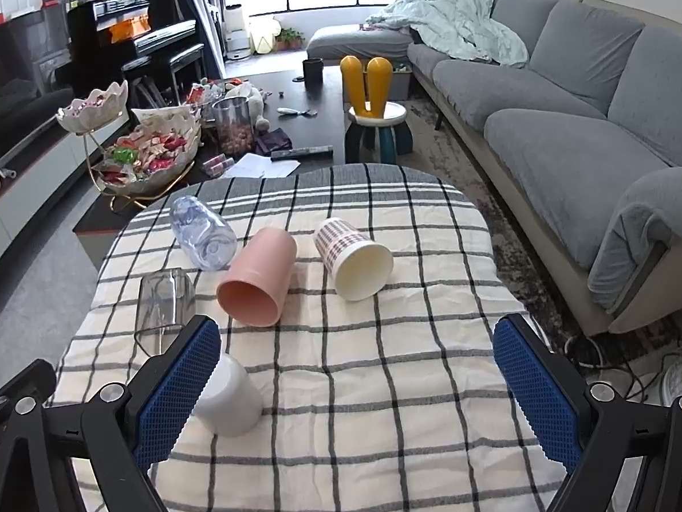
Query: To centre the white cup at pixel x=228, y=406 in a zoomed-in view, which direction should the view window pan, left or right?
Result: Left
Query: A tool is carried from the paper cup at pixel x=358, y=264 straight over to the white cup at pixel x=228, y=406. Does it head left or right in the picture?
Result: Left
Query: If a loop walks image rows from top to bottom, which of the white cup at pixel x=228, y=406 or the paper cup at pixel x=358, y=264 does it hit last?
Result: The white cup
